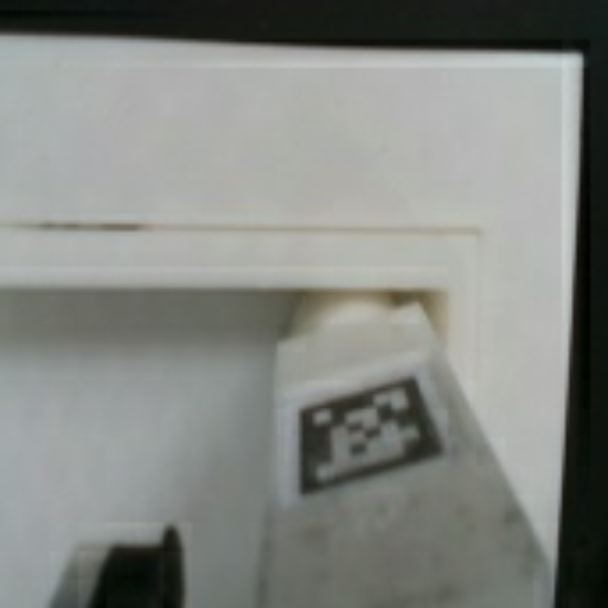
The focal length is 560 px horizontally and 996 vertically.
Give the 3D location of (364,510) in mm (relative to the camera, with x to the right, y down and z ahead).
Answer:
(9, 17, 82)

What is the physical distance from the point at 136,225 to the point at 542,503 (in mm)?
93

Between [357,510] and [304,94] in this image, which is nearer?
[357,510]

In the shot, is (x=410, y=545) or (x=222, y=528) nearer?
(x=410, y=545)

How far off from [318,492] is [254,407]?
0.062m

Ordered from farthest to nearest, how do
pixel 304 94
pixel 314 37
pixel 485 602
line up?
pixel 314 37 > pixel 304 94 > pixel 485 602

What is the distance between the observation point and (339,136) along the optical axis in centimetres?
11.1

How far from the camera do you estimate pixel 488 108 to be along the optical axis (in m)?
0.111

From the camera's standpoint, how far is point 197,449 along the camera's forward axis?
14.8 cm

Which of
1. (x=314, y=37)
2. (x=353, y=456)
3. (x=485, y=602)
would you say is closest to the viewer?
(x=485, y=602)

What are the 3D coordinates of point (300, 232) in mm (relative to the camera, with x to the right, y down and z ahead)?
(-1, -8, 114)

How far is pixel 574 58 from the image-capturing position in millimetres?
111

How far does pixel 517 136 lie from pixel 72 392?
0.112 m

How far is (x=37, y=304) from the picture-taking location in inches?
5.62

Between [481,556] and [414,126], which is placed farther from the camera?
[414,126]

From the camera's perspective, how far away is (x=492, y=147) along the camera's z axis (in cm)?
11.2

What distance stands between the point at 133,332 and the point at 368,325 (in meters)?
0.062

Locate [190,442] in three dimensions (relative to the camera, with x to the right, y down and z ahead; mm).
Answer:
(-29, 20, 148)

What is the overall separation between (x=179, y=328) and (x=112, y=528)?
0.035 metres

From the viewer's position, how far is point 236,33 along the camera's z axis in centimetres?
13.7

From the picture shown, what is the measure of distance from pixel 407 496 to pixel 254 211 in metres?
0.048

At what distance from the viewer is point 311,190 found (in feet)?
0.370

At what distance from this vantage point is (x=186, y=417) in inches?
5.79
